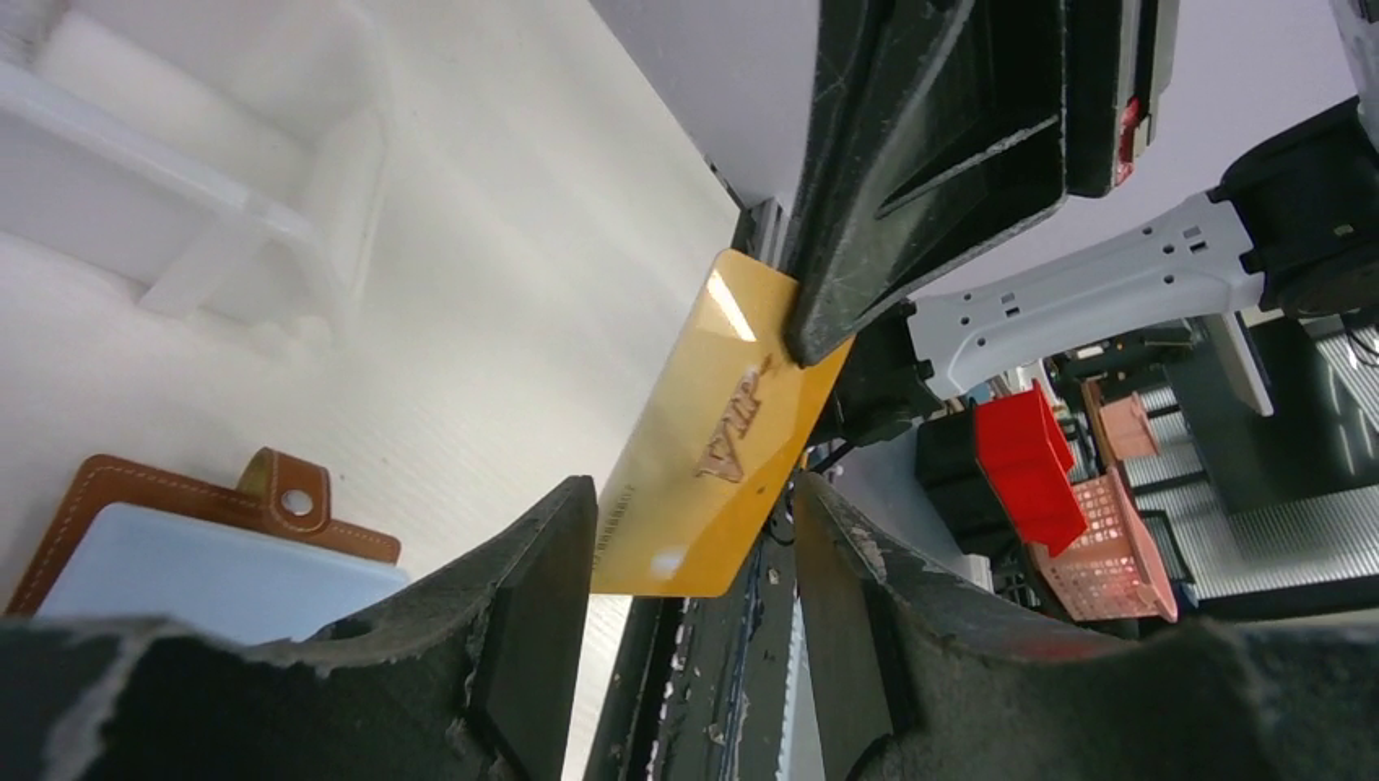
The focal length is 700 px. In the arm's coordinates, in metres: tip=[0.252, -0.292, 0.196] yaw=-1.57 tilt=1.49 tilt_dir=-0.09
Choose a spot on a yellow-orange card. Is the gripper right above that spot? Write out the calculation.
Yellow-orange card: pixel (711, 454)
Where the gripper would land: (643, 499)
Offset right in the image ≈ 0.012 m
Offset up in the image ≈ 0.013 m
Image right, in the arm's axes = (cos(yaw), sin(yaw)) = (cos(-1.57), sin(-1.57)) = (0.001, -1.000)
Image up, in the arm's axes = (-sin(yaw), cos(yaw)) = (1.000, 0.001)
Move = offset right × image right + offset up × image up = 0.012 × (0.001, -1.000) + 0.013 × (1.000, 0.001) = (0.013, -0.012) m
Goal = tip + move = (0.252, -0.292) + (0.013, -0.012) = (0.265, -0.304) m
Distance to move = √(0.013² + (-0.012)²) = 0.018 m
Lined up (within 0.02 m)? 0.018 < 0.02, so yes
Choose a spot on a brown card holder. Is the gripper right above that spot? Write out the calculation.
Brown card holder: pixel (275, 505)
Where the gripper would land: (643, 499)
Offset right in the image ≈ -0.034 m
Offset up in the image ≈ 0.026 m
Image right, in the arm's axes = (cos(yaw), sin(yaw)) = (cos(-1.57), sin(-1.57)) = (0.001, -1.000)
Image up, in the arm's axes = (-sin(yaw), cos(yaw)) = (1.000, 0.001)
Move = offset right × image right + offset up × image up = -0.034 × (0.001, -1.000) + 0.026 × (1.000, 0.001) = (0.026, 0.034) m
Goal = tip + move = (0.252, -0.292) + (0.026, 0.034) = (0.278, -0.258) m
Distance to move = √(0.026² + 0.034²) = 0.043 m
Lined up (within 0.02 m)? 0.043 ≥ 0.02, so no
